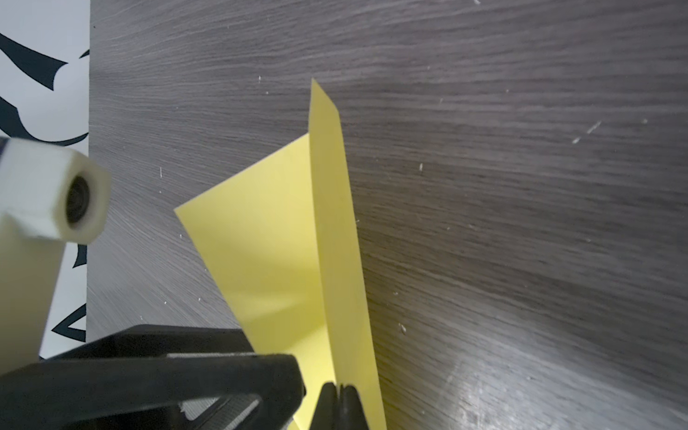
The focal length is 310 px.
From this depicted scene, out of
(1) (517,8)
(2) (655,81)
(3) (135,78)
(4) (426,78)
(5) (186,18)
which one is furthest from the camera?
(3) (135,78)

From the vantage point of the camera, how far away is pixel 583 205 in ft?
0.34

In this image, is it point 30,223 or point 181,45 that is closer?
point 30,223

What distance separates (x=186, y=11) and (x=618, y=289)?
1.077 ft

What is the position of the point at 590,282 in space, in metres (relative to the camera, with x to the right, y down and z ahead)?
(0.081, 0.021, 0.102)

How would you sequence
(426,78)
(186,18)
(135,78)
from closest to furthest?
(426,78), (186,18), (135,78)

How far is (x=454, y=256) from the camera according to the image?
0.426ft

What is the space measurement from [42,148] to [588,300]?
0.644ft

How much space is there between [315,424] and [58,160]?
12.3 centimetres

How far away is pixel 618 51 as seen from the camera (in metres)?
0.10

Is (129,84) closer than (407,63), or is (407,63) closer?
(407,63)

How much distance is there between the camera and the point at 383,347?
0.498ft

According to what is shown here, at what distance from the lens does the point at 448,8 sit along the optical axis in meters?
0.13

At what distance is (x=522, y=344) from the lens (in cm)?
11.5

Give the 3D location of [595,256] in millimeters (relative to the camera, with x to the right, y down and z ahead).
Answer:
(82, 13, 101)

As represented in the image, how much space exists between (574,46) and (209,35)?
0.24 m

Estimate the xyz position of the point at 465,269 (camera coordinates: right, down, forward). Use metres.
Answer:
(0.049, 0.021, 0.127)

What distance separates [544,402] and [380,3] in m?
0.17

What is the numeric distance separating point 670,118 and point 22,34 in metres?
0.67

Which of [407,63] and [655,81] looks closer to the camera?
[655,81]

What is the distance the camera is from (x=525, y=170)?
0.372 ft

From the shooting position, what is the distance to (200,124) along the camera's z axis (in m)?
0.26

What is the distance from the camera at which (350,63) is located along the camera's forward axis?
6.36 inches
